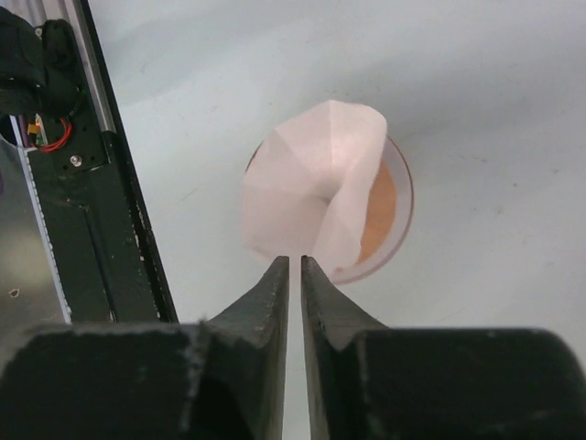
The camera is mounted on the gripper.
(1) Which sits closer to the camera, point <20, 48> or point <44, 244>, in this frame? Tell me briefly.
Solution: It looks like point <20, 48> is nearer.
(2) Find the distance between point <292, 104> and the camera. Tell me briefly.
Solution: Looks like 448 millimetres.
(3) distance camera point <187, 156>
Tell me briefly.
Solution: It's 460 millimetres away.
(4) From the camera, how far is point <102, 247>? Tell me briefly.
Solution: Approximately 469 millimetres.
(5) what depth is point <442, 65> at
Tell me briefly.
Solution: 434 millimetres from the camera.
(6) Point <276, 59> is less than 900 millimetres from camera, true? Reply YES or NO.
Solution: YES.
